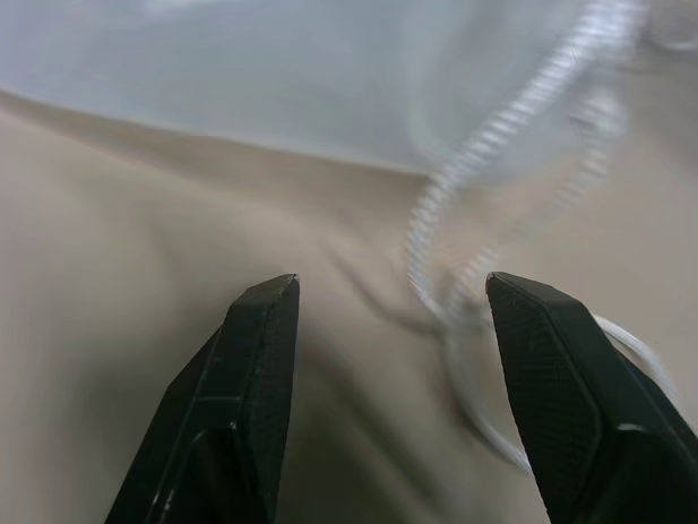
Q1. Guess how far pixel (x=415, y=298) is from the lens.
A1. 11.1 centimetres

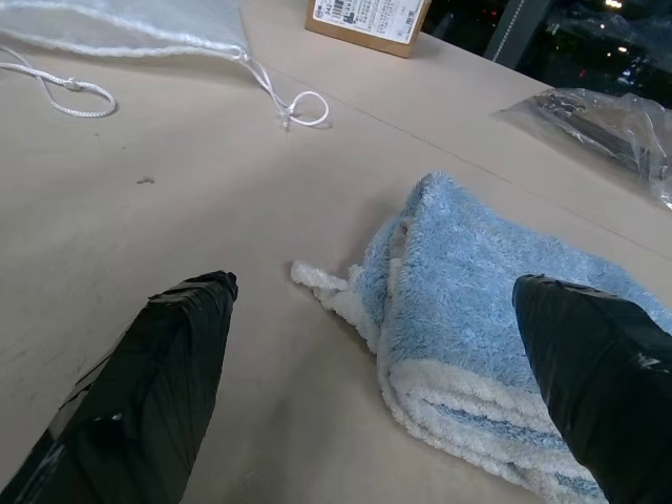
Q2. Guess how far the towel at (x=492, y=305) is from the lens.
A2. 16.6 centimetres

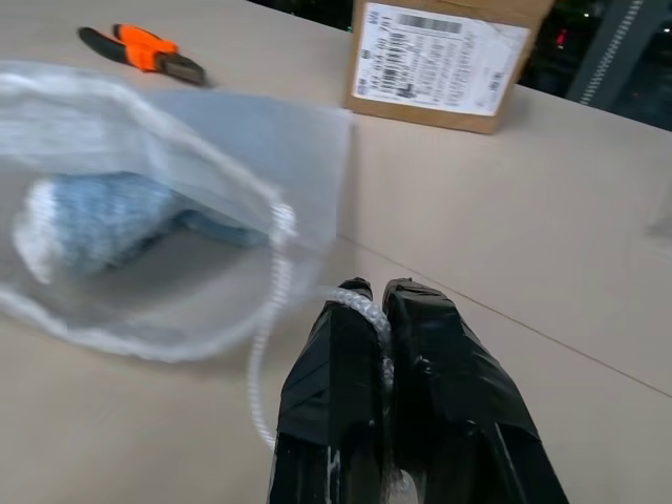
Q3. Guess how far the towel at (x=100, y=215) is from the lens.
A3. 15.2 centimetres

